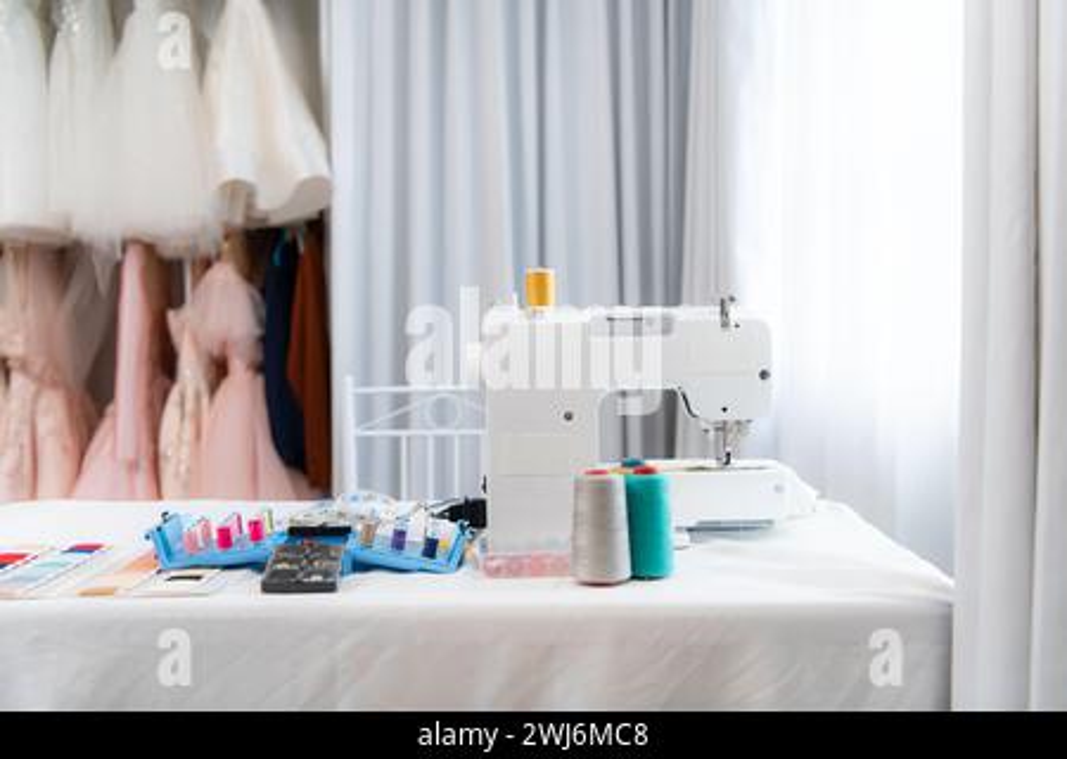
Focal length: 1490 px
**How much is the distance from the sewing machine at (x=627, y=375) to the teal thread spool at (x=650, y=522) (m)? Number only.**
0.22

**How far is the teal thread spool at (x=650, y=522) from where the picture was taken (m)? Number only.**
1.66

**Out of the surface at (x=710, y=506) and the surface at (x=914, y=174), which one is the farther away?**
surface at (x=914, y=174)

**Does the surface at (x=873, y=254) sit beyond the 5 m mark from the camera?**
no

**For this image, determine the depth of the thread spool at (x=601, y=530). Answer in m. Number only.**
1.63

**Give me the range from the camera to the sewing machine at (x=627, y=375). Answer in m. Number only.**
1.80

**What is the depth value of the surface at (x=534, y=470) (m)? Number only.**
1.77

**how far between the surface at (x=534, y=470) and the thread spool at (x=601, y=530)
Answer in m. Number only.**
0.16

